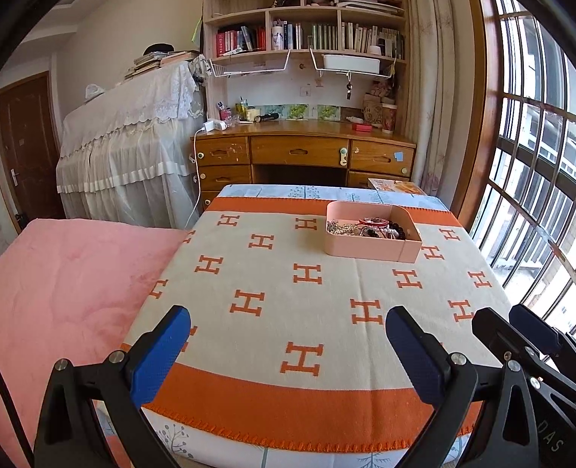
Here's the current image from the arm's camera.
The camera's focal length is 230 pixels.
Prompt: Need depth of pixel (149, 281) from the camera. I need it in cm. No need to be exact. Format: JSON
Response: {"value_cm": 53}

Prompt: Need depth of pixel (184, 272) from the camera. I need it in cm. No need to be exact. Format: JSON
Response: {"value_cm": 38}

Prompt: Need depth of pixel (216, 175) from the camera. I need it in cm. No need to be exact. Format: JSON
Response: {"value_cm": 124}

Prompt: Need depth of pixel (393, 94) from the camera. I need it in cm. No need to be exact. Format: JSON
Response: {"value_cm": 118}

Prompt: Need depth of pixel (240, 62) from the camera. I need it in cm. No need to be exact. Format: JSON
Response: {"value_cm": 122}

